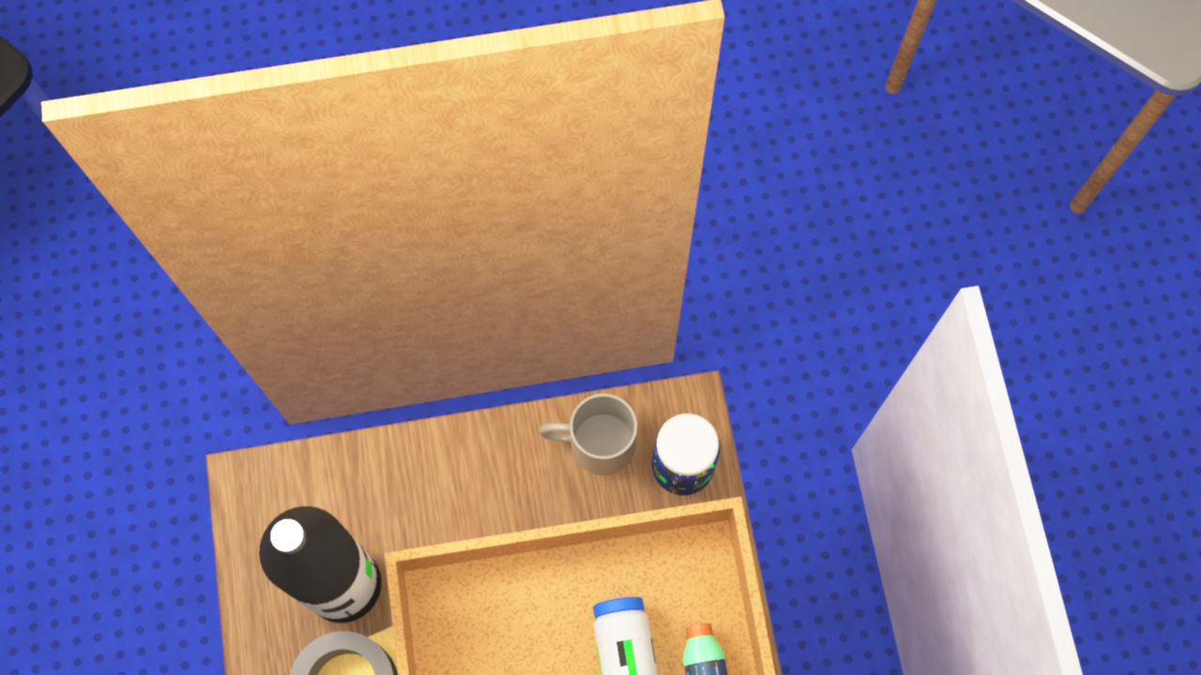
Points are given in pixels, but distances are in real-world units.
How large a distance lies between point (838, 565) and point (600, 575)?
2.457 ft

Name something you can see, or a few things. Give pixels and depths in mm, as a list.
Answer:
- jar (685, 454): 1601 mm

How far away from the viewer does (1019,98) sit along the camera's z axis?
8.408 ft

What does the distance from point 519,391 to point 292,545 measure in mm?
1046

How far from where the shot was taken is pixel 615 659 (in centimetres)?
158.1

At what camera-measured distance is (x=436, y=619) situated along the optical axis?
65.07 inches

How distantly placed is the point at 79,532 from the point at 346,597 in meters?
0.979

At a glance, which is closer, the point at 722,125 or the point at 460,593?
the point at 460,593

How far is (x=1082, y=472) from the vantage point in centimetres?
235.4

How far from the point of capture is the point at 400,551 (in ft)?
5.264

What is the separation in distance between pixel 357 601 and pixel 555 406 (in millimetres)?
332

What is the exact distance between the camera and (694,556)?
5.492ft

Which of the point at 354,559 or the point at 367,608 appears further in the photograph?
the point at 367,608

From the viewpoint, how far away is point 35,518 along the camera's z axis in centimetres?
233.6

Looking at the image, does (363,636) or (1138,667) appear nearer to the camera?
(363,636)

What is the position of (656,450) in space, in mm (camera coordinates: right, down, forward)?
(62, 126, 1621)

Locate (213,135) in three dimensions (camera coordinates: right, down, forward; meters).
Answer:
(-0.377, -0.197, 1.417)

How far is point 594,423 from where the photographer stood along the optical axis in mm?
1723
